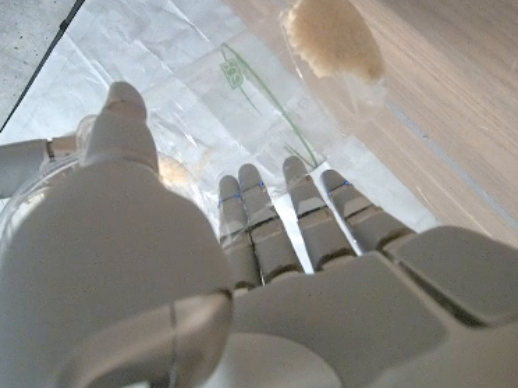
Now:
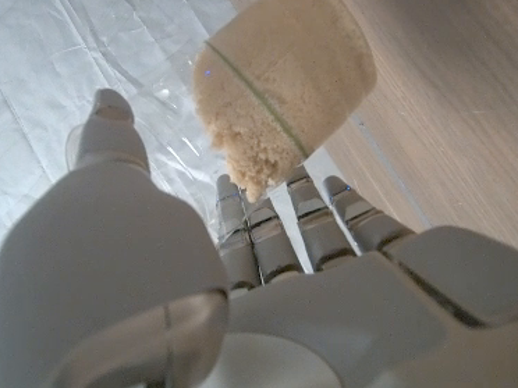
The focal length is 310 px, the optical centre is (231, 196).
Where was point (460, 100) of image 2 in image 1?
out of view
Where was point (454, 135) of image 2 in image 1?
out of view
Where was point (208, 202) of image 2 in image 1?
hidden
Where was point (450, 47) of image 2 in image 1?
out of view
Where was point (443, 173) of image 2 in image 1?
out of view
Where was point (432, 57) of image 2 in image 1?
out of view
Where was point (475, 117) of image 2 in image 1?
out of view
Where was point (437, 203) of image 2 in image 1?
out of view
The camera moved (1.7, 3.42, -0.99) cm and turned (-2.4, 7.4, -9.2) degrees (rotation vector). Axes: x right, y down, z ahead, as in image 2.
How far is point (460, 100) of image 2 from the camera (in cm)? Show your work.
In image 1: out of view, so can't triangulate
Estimated depth ≈ 18.2 cm
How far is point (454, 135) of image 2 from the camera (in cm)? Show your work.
In image 1: out of view, so can't triangulate
Estimated depth ≈ 20.5 cm
